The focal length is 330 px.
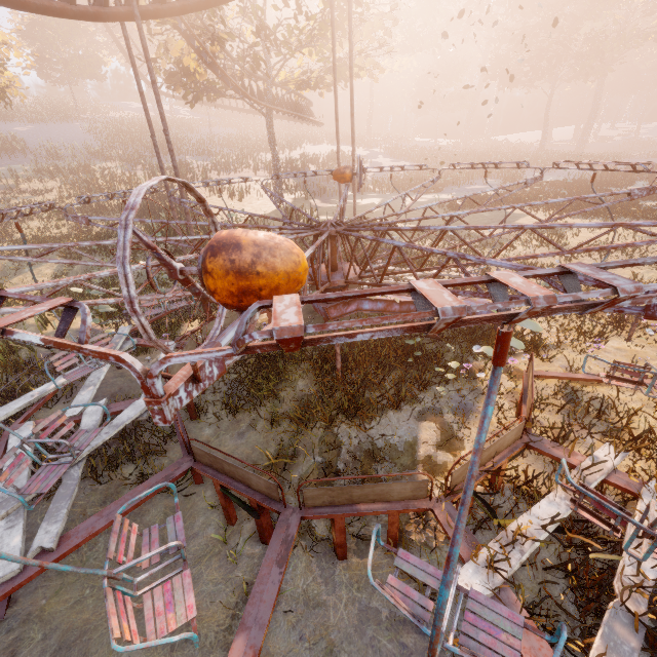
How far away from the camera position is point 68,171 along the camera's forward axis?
27.7 m

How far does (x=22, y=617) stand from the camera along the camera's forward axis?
406 centimetres

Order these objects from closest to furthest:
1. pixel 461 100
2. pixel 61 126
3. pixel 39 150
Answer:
1. pixel 39 150
2. pixel 61 126
3. pixel 461 100

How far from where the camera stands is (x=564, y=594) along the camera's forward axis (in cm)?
368

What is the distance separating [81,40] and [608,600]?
3115 inches

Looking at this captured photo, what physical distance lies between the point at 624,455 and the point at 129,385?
9519 mm

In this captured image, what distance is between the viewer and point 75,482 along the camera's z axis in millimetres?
4496

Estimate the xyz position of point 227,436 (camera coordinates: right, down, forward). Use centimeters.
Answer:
(-211, 226, 685)

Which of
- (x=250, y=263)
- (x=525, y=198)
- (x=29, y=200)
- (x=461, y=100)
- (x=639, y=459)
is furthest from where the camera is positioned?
(x=461, y=100)

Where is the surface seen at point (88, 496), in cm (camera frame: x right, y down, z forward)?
(-408, 286, 559)

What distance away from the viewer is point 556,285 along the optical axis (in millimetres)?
2262

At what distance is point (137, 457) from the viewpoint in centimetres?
645

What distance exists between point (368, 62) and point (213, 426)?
2716cm

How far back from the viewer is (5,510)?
4070mm

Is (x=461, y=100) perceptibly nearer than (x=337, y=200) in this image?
No

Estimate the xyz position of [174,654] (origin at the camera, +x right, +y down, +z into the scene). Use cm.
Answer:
(-171, 360, 363)

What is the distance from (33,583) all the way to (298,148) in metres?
52.8

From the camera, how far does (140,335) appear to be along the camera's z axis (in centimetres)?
1092

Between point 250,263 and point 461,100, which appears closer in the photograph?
point 250,263

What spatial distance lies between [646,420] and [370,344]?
205 inches

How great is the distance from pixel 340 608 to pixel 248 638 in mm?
1284

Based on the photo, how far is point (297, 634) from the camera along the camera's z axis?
3.73 meters

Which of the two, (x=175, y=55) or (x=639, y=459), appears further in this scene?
(x=175, y=55)
